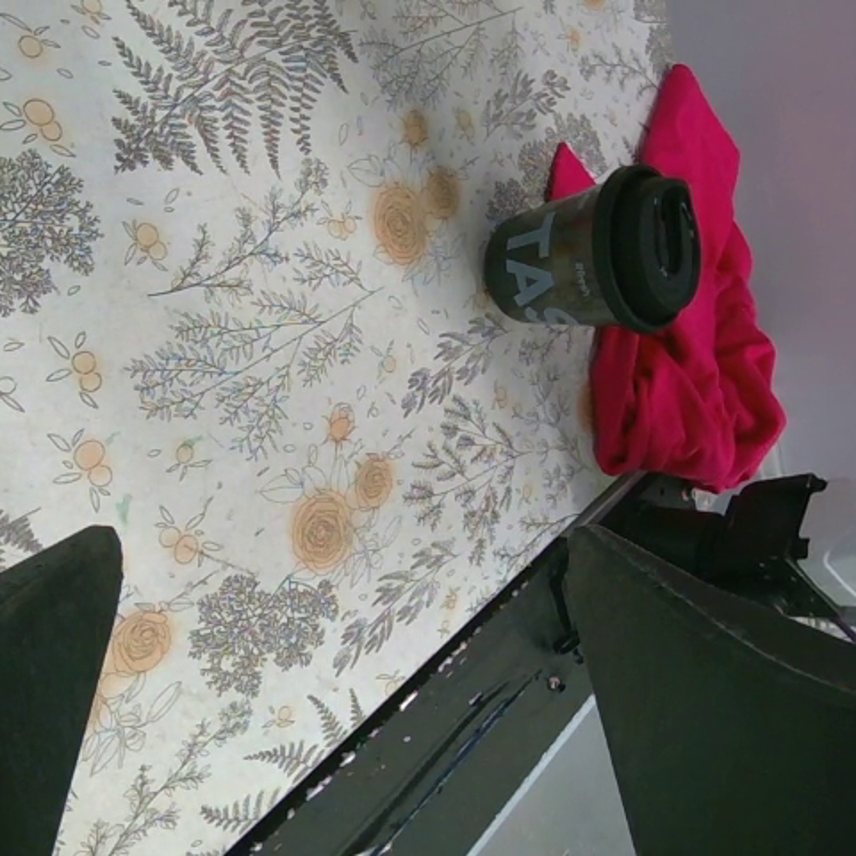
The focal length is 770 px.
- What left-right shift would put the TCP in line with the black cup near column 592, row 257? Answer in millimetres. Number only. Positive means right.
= 122
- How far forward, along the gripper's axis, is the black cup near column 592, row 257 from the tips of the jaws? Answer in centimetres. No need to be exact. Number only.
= 24
